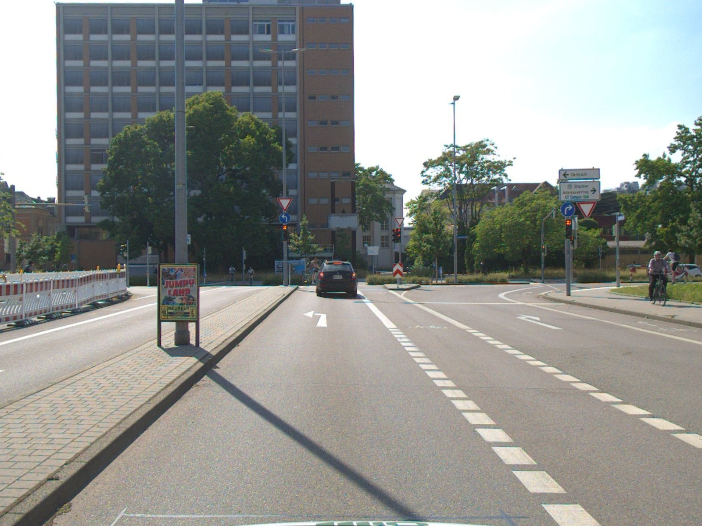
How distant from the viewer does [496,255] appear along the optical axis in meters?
79.1

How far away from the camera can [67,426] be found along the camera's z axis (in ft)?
18.9

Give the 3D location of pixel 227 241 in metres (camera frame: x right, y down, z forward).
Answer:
(-13.14, -2.20, 75.40)

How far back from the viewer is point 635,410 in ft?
24.9

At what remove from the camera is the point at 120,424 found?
232 inches

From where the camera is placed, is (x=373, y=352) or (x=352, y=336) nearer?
(x=373, y=352)

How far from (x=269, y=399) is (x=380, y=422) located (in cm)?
155

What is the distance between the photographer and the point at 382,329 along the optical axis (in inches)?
623

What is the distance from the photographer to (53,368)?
9793 mm

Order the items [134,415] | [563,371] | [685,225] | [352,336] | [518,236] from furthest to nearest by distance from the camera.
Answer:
[518,236]
[685,225]
[352,336]
[563,371]
[134,415]

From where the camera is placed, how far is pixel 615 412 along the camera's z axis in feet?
24.6

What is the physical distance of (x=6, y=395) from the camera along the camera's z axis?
7.89 metres

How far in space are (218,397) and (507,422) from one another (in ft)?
10.3

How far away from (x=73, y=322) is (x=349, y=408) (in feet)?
43.5

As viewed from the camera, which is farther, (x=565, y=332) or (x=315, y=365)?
(x=565, y=332)

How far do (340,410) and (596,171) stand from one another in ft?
84.0

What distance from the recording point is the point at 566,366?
10676 millimetres

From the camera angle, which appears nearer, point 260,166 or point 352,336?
point 352,336

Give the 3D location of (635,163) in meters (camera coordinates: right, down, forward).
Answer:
(28.96, -9.66, 72.82)

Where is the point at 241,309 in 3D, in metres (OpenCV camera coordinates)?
(-3.05, 1.23, 19.56)

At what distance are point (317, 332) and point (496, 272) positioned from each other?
6328 centimetres

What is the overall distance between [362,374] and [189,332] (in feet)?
14.7

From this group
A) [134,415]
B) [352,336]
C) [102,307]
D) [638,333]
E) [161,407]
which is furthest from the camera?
[102,307]
